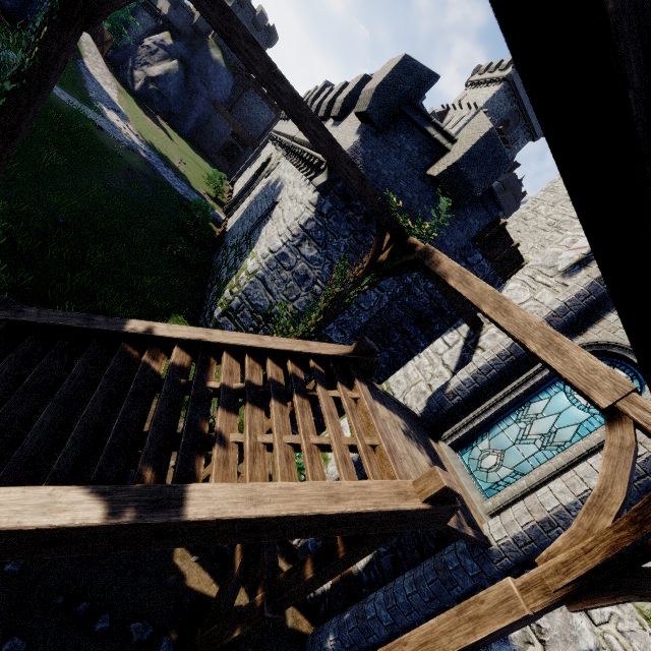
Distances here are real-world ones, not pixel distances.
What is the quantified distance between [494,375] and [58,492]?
25.2 ft

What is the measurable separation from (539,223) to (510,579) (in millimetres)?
14613

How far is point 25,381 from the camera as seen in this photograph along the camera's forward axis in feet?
13.3

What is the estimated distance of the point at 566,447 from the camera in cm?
614

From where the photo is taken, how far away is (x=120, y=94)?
3069 cm

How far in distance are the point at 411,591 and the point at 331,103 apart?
59.9 feet

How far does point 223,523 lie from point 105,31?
47.9 m

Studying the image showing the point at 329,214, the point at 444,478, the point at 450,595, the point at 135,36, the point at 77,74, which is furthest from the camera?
the point at 135,36

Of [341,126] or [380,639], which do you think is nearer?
[380,639]

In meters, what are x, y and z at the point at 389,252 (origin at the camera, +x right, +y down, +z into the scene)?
(1.39, -1.59, 7.11)

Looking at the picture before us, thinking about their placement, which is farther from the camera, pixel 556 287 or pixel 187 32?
pixel 187 32

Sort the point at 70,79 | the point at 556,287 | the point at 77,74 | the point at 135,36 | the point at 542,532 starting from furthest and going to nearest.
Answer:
the point at 135,36, the point at 77,74, the point at 70,79, the point at 556,287, the point at 542,532

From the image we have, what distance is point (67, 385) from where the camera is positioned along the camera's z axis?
418 centimetres

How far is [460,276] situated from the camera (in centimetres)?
513

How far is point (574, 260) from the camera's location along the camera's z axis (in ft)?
26.0

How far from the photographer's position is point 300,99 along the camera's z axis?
17.4 ft

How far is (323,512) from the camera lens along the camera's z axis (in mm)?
3514

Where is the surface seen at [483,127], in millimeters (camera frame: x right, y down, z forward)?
(4309, -5390, 8867)

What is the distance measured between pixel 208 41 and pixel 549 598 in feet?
181

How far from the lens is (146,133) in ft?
94.3

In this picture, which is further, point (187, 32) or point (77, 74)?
point (187, 32)

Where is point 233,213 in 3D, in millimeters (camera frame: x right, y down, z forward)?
(-6978, -8520, 24672)

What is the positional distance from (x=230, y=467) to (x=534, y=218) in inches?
613
